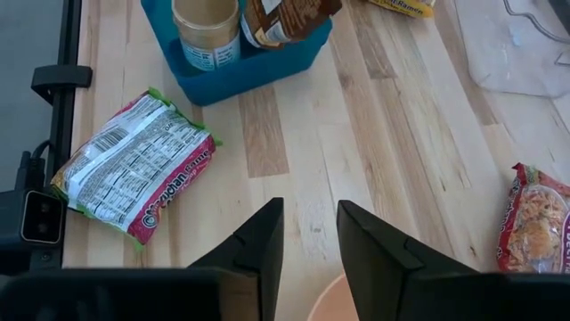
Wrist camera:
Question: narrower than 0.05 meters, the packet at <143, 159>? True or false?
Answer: false

